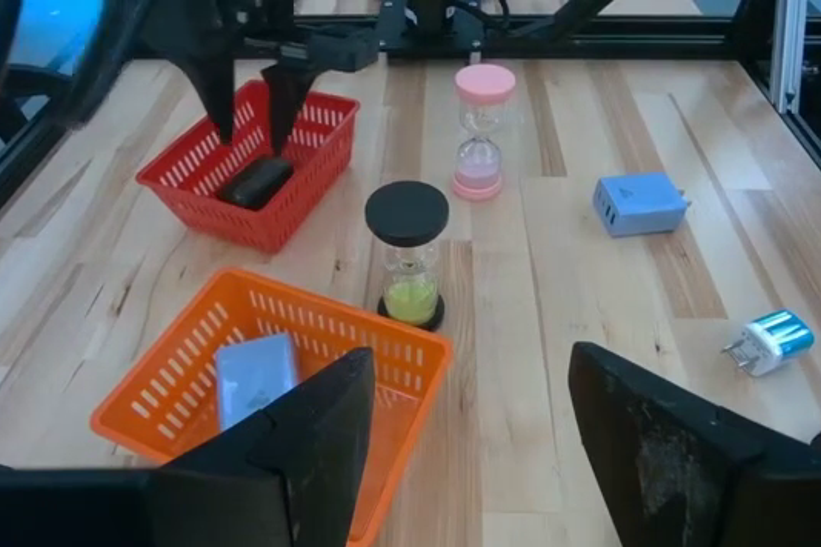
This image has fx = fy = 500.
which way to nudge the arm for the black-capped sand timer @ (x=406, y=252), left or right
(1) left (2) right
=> 1
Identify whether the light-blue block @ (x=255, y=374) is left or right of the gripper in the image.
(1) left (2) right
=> 1
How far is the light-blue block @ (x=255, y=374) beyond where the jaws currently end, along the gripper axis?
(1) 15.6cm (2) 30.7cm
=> 1
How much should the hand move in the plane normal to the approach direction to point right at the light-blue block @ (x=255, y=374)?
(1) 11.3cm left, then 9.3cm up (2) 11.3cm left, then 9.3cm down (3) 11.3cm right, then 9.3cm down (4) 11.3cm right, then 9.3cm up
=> 2
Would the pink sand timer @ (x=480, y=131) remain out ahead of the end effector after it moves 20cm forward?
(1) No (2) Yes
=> 2
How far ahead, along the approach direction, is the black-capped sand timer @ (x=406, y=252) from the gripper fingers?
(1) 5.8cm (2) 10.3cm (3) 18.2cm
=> 3
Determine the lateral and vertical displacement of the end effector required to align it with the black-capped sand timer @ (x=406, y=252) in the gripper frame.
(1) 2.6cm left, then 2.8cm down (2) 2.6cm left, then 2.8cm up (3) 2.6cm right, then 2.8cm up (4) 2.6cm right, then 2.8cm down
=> 1
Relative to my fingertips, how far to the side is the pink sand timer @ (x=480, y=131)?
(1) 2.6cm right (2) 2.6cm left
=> 1
